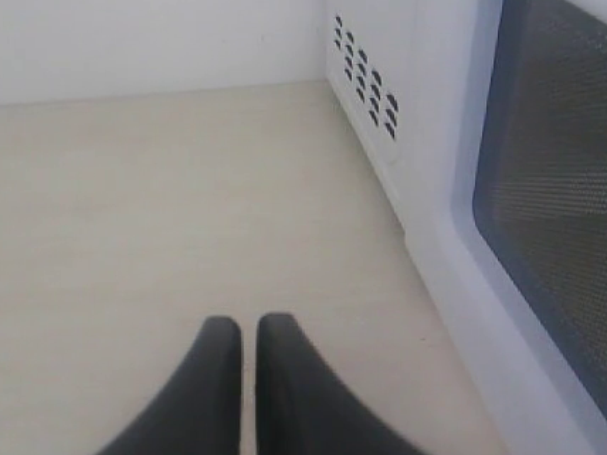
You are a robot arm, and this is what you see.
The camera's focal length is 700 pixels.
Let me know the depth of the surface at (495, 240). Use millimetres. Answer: Depth: 325 millimetres.
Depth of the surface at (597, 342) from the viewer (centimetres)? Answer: It's about 25.1 centimetres away.
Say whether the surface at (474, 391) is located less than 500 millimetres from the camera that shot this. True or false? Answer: True.
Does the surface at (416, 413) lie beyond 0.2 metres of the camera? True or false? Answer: True.
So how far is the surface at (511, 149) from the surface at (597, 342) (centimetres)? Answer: I get 8.9 centimetres.
